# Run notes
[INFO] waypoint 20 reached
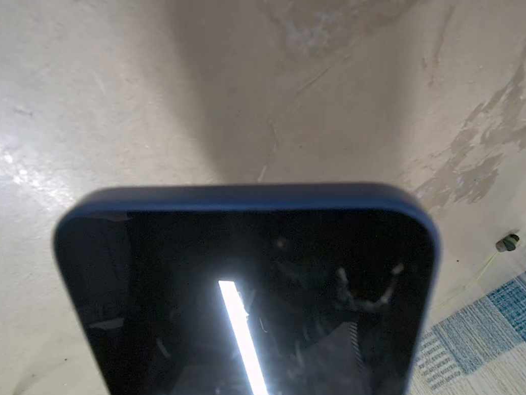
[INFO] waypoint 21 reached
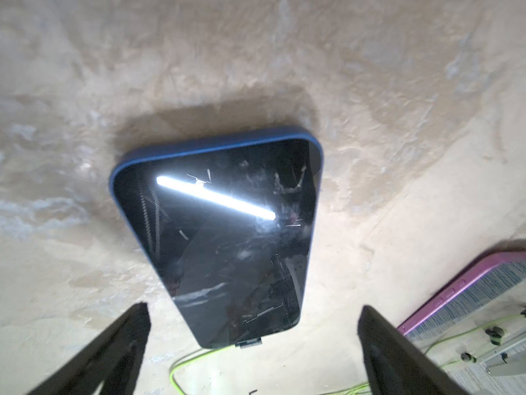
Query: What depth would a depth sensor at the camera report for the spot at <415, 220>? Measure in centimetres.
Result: 13cm.
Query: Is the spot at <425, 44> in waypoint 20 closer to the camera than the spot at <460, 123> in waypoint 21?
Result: No.
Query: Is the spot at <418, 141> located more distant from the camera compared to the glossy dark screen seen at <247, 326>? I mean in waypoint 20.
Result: Yes.
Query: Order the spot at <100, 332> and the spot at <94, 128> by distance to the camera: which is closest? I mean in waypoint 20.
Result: The spot at <100, 332>.
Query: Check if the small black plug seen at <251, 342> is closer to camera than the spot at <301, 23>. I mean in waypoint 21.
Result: No.
